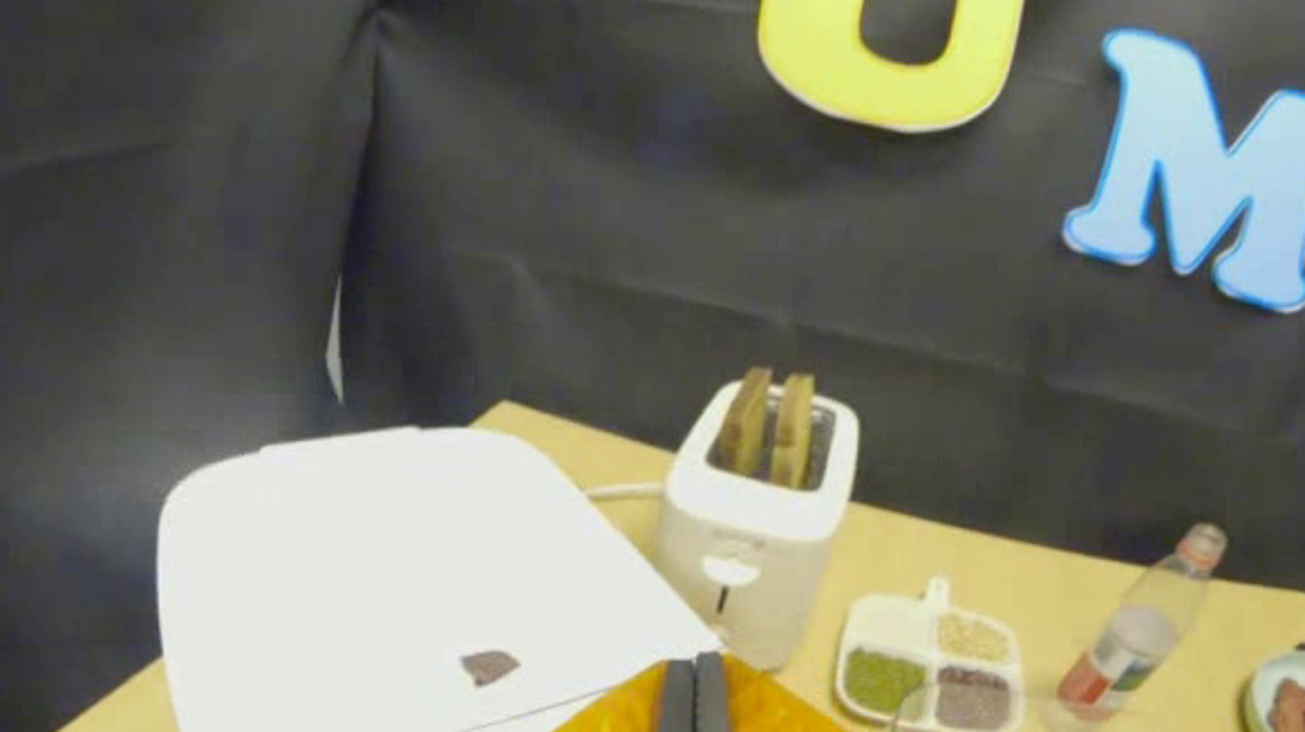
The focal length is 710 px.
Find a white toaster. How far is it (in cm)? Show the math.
Location: (744, 527)
Edge pixels: (662, 488), (832, 546)
Size in pixels = sqrt((832 - 662)^2 + (546 - 488)^2) = 180 px
Physical size: about 13.5 cm
Depth = focal length * physical size / size in pixels = 710 * 13.5 / 180 = 53.2 cm
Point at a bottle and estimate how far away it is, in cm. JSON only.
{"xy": [1162, 605], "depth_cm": 41.7}
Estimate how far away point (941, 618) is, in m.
0.62
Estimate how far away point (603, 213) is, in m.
0.88
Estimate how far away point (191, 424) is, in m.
0.77
